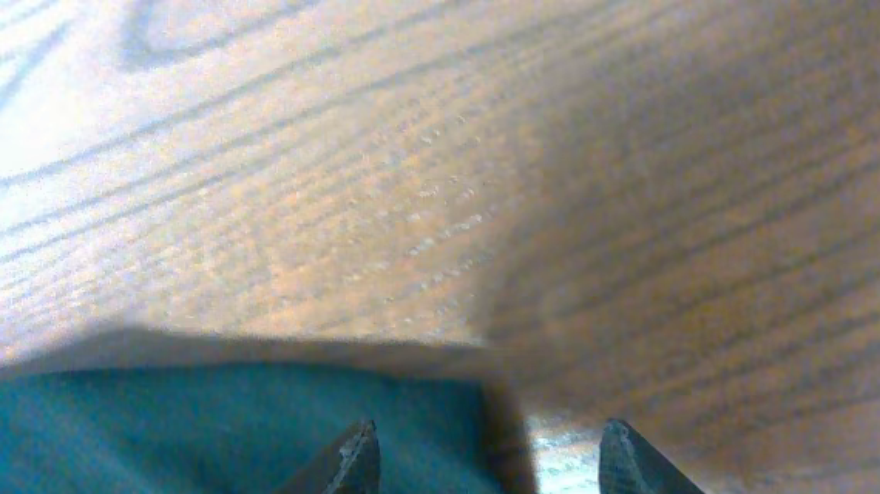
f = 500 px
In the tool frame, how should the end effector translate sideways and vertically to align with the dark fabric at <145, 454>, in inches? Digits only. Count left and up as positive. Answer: 4.2, -1.7
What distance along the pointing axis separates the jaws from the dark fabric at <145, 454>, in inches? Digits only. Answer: 1.8
